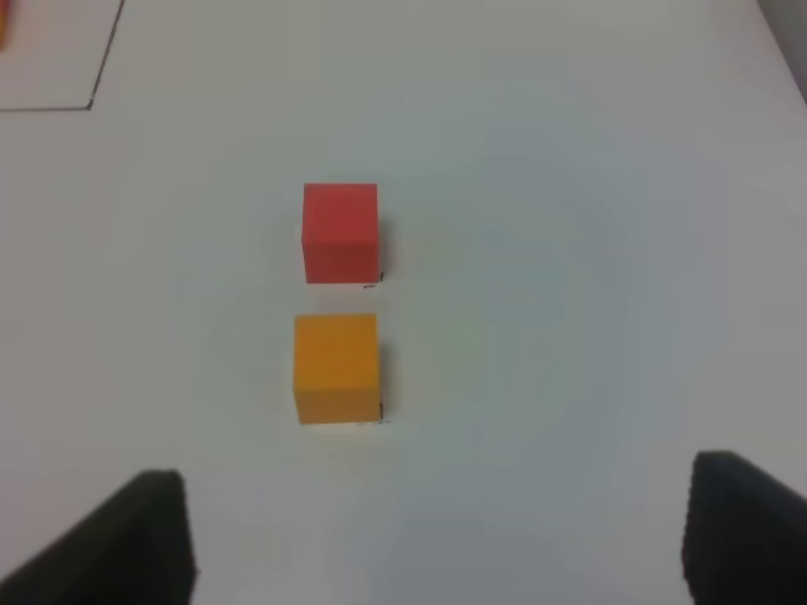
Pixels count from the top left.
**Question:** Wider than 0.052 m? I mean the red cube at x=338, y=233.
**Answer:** no

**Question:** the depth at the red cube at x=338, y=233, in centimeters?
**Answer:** around 41.1 cm

